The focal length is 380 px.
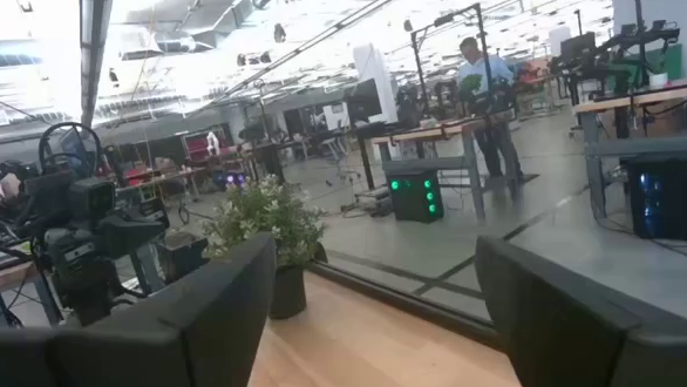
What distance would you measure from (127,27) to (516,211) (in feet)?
13.362

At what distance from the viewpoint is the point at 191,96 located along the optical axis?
3976 millimetres

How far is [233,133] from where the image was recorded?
413.0cm

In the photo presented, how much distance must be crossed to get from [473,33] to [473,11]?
18.2cm

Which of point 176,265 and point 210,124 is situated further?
point 210,124

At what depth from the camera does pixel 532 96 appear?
3.247 metres

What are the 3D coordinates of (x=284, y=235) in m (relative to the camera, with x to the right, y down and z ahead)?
(-0.082, 0.057, 0.528)

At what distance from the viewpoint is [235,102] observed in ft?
13.493

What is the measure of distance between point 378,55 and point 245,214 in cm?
348.7

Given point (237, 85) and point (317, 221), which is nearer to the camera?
point (317, 221)

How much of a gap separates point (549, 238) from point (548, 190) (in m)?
1.040

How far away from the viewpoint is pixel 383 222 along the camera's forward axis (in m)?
3.748

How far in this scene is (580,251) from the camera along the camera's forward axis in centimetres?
233.5

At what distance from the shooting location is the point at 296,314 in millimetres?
588

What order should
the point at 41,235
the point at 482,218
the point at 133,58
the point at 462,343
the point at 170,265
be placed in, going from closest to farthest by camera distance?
the point at 462,343 → the point at 41,235 → the point at 170,265 → the point at 482,218 → the point at 133,58

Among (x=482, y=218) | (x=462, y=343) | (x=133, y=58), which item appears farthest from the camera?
(x=133, y=58)

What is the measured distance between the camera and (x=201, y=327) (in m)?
0.059

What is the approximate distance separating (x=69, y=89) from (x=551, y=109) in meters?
4.387

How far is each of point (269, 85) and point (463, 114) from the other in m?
2.076

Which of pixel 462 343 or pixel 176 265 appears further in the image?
pixel 176 265

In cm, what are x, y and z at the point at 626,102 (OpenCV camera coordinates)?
(171.4, -55.0, 228.1)

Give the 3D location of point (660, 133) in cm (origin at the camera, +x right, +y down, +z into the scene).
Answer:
(205.9, -39.2, 244.6)

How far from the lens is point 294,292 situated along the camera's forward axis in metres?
0.576
